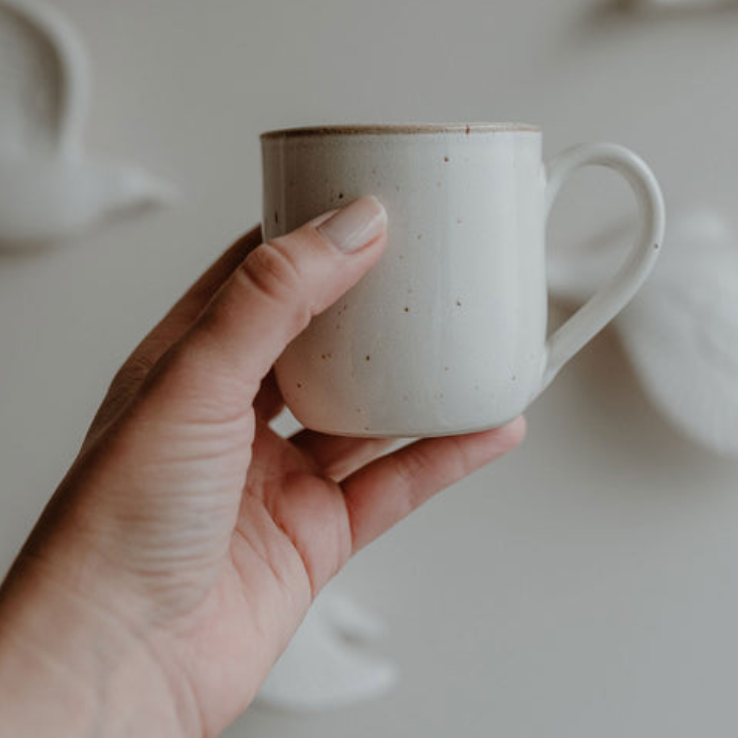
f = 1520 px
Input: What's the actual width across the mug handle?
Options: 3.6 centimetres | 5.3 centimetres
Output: 3.6 centimetres
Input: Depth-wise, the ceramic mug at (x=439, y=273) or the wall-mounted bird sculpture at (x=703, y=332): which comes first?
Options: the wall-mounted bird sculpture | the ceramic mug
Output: the ceramic mug
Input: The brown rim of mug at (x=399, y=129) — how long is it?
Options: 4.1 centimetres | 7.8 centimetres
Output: 7.8 centimetres
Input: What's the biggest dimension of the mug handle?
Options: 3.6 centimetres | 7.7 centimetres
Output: 7.7 centimetres
